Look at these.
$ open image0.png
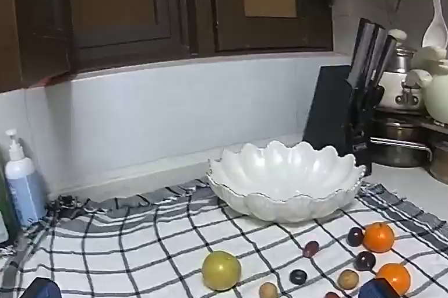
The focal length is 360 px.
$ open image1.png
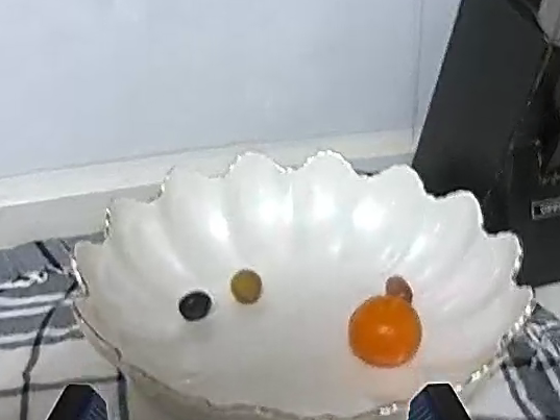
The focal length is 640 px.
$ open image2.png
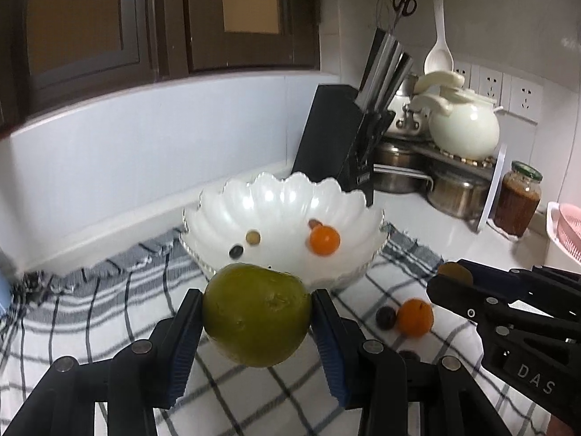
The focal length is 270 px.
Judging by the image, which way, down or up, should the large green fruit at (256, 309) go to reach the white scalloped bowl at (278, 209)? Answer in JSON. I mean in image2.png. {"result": "up"}
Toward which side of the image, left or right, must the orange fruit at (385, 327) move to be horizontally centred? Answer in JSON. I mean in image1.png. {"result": "left"}
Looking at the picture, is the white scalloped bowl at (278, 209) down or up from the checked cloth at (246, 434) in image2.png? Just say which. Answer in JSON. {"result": "up"}
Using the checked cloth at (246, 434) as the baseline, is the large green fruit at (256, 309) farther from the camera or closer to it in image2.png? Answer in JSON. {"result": "closer"}
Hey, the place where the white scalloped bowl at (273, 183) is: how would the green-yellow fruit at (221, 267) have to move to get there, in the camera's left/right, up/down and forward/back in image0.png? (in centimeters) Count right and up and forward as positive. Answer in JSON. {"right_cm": 11.2, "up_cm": 9.5, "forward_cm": 28.6}
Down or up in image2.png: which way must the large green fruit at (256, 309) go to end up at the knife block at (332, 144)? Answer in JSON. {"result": "up"}
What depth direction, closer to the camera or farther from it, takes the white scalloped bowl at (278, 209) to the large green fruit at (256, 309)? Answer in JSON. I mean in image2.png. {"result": "closer"}
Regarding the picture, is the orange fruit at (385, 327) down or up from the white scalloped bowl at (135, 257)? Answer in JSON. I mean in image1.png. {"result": "down"}
